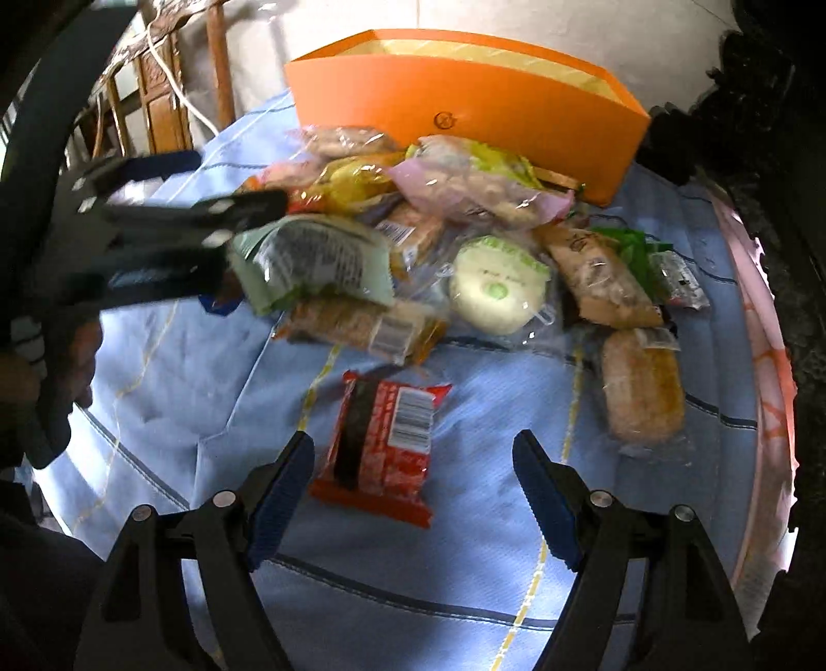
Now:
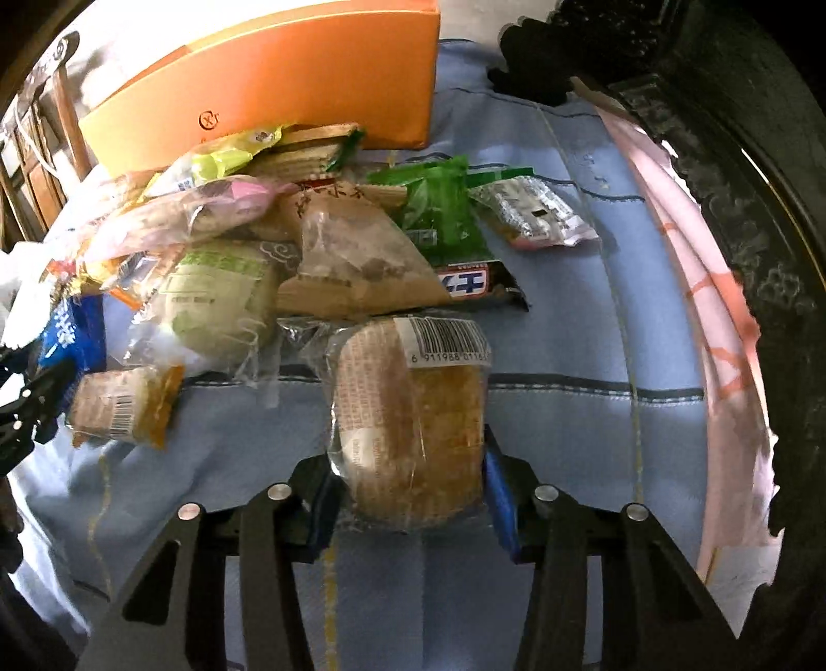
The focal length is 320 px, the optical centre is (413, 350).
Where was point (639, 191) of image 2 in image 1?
[733, 275]
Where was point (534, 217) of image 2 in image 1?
[679, 284]
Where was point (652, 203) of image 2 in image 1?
[740, 286]
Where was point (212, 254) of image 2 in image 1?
[510, 247]
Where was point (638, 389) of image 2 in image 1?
[721, 414]
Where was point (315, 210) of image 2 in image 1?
[594, 248]
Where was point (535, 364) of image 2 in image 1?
hidden
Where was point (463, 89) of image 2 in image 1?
hidden
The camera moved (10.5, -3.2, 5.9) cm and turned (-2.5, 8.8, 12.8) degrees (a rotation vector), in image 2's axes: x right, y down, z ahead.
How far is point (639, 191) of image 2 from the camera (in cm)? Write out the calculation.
Same point in image 1: (733, 275)
Lens distortion: too large to triangulate
Depth by eye ≈ 20.5 cm
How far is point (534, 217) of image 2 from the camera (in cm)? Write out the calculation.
Same point in image 1: (679, 284)
Lens distortion: too large to triangulate
Depth by eye ≈ 16.6 cm
